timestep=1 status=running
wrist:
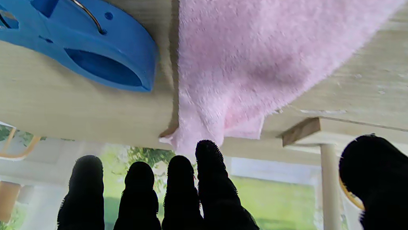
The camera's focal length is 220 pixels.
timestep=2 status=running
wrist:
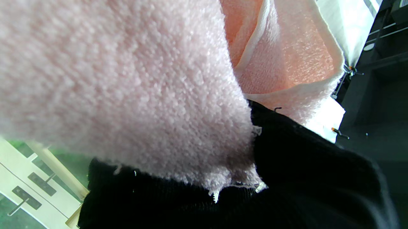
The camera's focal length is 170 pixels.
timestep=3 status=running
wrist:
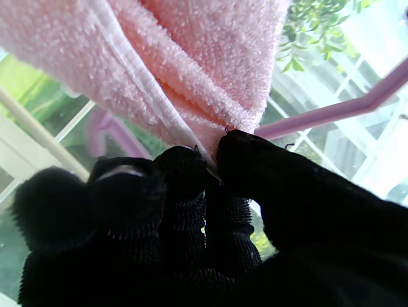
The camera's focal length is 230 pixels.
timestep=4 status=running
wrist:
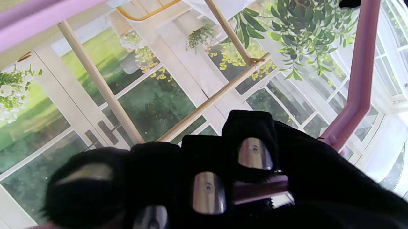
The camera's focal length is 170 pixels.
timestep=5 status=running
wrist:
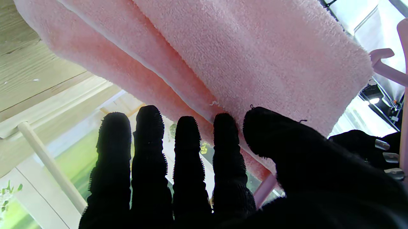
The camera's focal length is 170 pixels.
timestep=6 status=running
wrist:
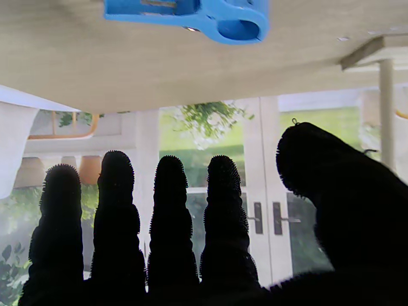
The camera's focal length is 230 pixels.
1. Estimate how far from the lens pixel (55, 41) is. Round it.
10 inches
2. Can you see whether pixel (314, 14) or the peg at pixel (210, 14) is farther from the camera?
pixel (314, 14)
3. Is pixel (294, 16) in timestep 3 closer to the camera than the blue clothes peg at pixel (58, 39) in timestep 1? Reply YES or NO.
NO
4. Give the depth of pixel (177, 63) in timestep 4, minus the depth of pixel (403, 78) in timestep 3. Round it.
15 inches
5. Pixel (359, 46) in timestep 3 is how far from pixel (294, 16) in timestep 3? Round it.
8 inches
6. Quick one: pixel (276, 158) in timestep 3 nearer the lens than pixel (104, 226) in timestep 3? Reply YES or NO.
NO
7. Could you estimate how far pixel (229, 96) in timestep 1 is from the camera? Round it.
6 inches
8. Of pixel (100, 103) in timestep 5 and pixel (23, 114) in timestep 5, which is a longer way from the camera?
pixel (100, 103) in timestep 5
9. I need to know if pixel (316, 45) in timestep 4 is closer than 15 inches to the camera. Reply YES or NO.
NO
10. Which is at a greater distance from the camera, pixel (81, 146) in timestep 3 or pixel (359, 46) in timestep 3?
pixel (359, 46) in timestep 3
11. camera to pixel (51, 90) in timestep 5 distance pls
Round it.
11 inches
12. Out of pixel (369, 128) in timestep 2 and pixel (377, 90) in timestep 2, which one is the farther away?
pixel (377, 90) in timestep 2
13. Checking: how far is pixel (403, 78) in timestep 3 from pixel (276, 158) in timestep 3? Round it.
4 inches
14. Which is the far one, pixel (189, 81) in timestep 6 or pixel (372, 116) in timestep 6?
pixel (372, 116) in timestep 6
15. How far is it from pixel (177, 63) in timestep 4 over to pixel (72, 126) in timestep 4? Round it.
14 inches
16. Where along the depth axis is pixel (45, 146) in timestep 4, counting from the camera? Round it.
18 inches
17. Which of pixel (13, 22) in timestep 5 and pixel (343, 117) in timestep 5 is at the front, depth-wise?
pixel (13, 22) in timestep 5
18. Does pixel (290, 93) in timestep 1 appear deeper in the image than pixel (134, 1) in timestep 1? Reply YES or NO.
YES
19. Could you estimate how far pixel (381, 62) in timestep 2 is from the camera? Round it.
120 inches
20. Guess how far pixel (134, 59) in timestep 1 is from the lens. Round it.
5 inches
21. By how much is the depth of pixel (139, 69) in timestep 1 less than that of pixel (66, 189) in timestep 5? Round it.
6 inches
